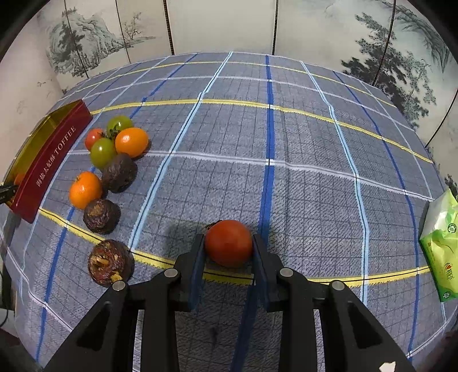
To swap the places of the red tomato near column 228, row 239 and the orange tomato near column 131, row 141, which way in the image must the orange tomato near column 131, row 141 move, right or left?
right
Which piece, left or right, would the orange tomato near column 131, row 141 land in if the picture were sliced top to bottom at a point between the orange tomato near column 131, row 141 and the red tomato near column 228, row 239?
left
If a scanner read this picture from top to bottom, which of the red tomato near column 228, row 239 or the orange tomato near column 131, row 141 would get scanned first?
the orange tomato
